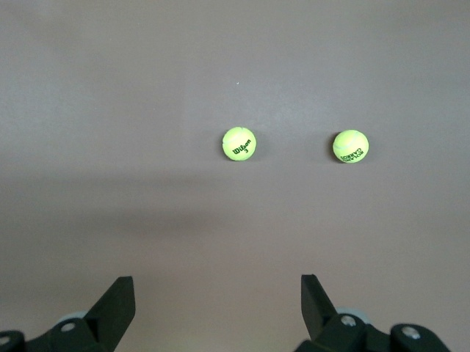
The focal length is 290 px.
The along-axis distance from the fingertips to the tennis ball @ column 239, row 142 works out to 40.6 cm.
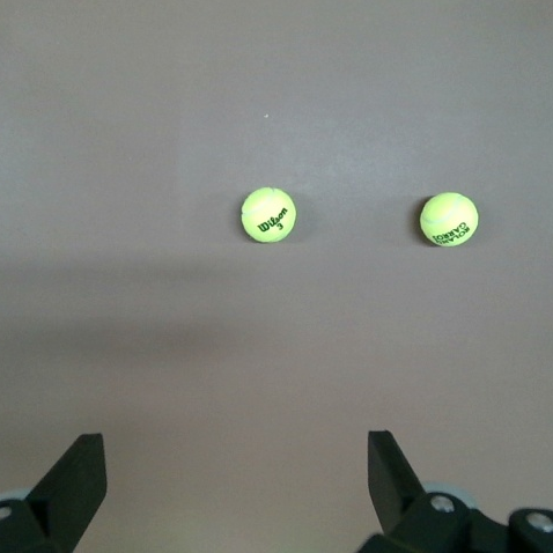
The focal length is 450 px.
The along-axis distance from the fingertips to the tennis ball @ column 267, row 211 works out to 39.0 cm.
